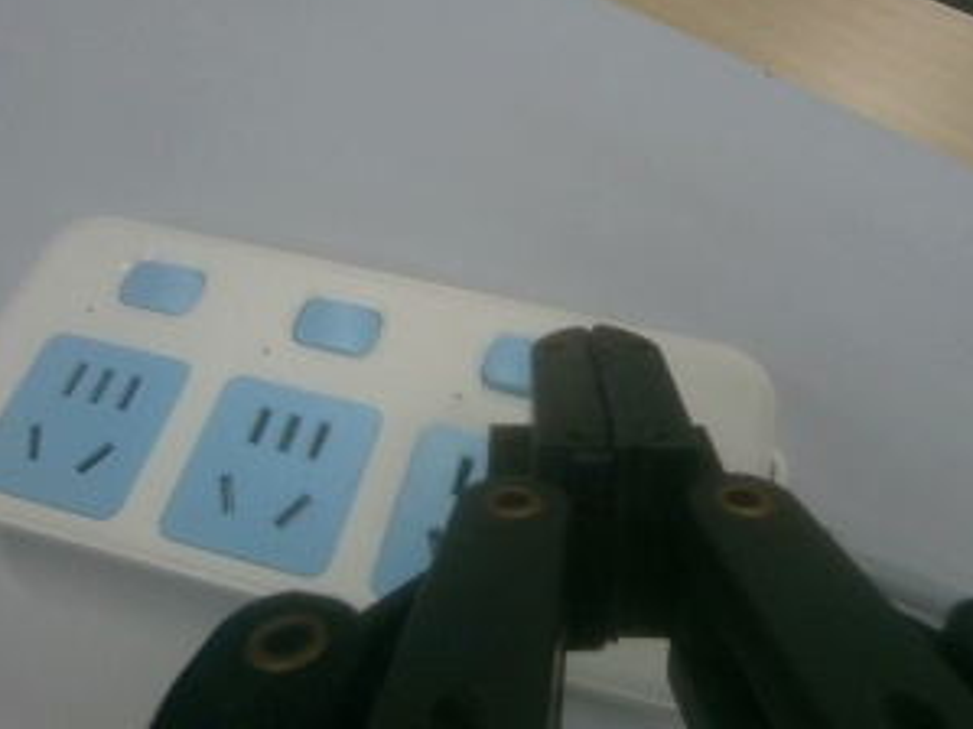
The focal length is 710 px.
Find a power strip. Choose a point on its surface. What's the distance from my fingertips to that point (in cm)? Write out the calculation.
Where the fingertips would meet: at (581, 379), depth ≈ 11.2 cm
Power strip: at (219, 411), depth ≈ 14.3 cm
Ahead = object depth - fingertip depth = 14.3 - 11.2 = 3.1 cm
Right of the fingertips ≈ -7.1 cm
Down from the fingertips ≈ 0.8 cm
Distance = √(ahead² + right² + down²) = √(3.1² + (-7.1)² + 0.8²) = 7.8 cm
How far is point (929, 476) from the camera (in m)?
0.166
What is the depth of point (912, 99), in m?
0.249
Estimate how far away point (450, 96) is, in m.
0.224
